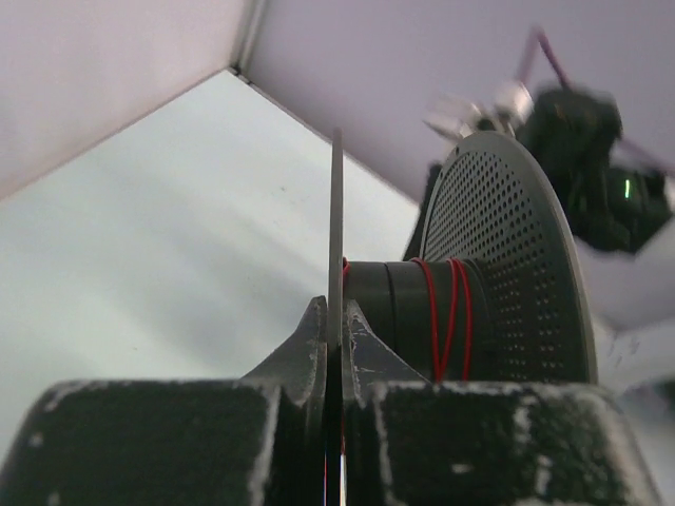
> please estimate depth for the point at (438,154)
81 cm from the camera.
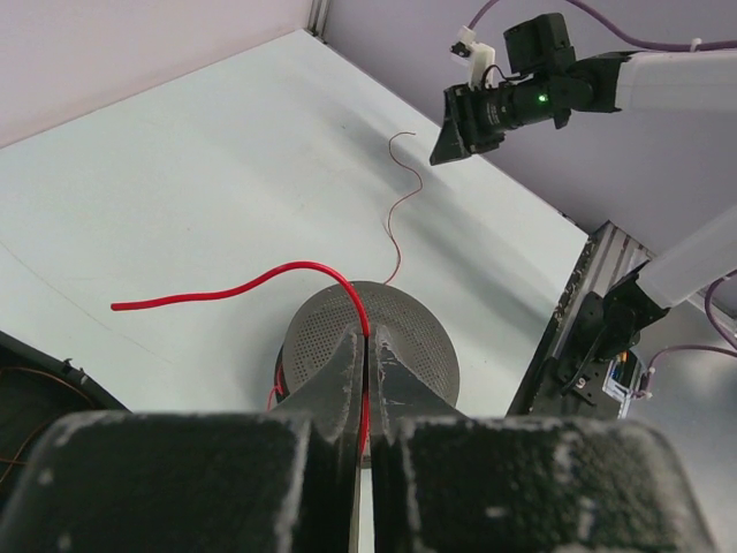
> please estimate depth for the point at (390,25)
89 cm from the camera.
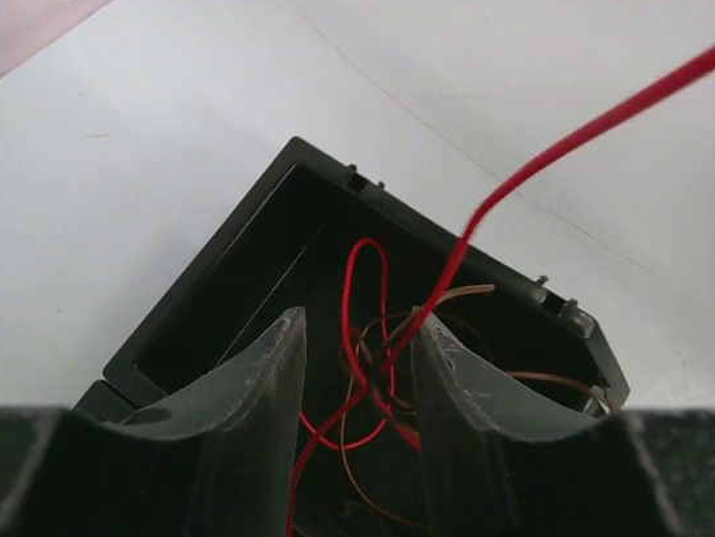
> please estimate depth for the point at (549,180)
29 cm from the camera.
